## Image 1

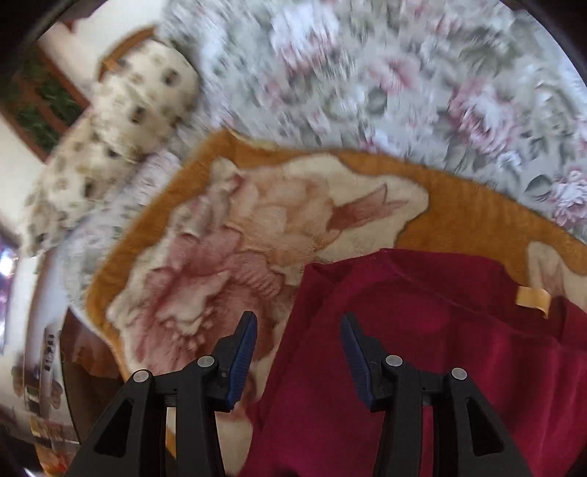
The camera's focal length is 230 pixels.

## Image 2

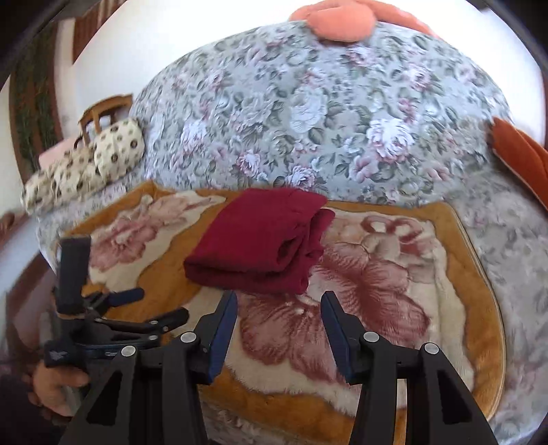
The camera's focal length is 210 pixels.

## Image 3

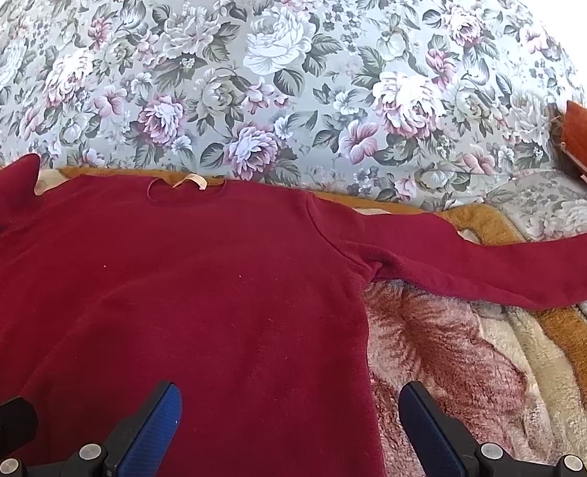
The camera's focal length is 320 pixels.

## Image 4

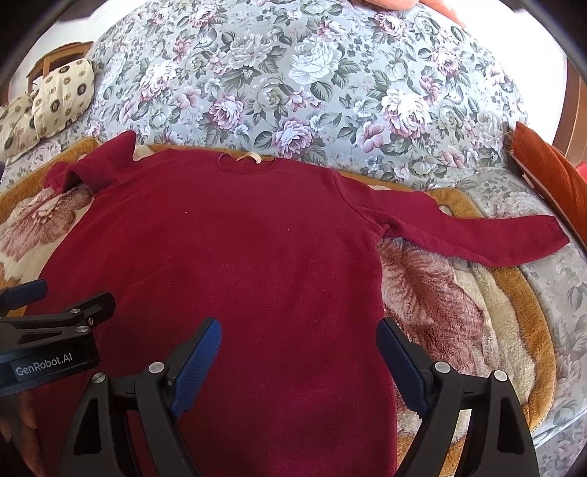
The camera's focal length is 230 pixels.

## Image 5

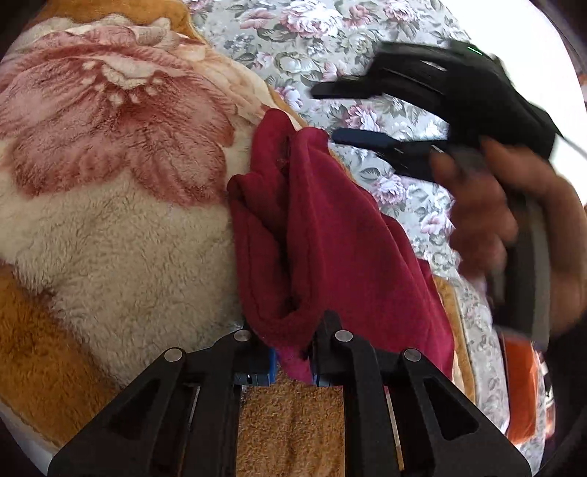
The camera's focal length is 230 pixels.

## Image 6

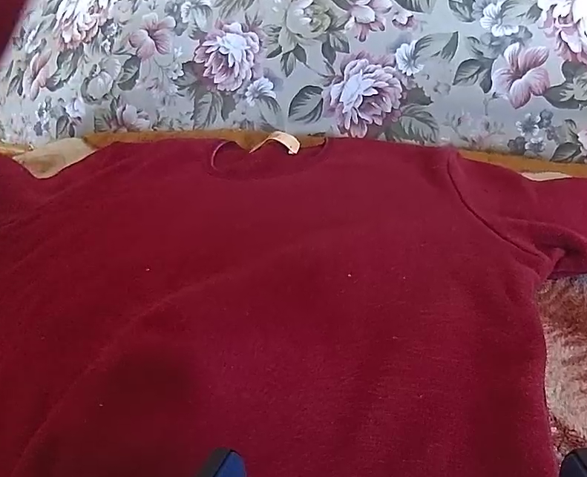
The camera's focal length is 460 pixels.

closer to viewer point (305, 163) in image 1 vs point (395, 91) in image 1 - point (395, 91) in image 1
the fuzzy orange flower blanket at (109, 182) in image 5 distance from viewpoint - 7.1 cm
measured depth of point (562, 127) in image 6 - 39.3 cm
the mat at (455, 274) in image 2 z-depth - 23.8 cm
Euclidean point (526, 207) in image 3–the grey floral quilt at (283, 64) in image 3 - 45.4 cm
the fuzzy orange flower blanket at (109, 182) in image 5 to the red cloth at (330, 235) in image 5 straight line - 14.1 cm
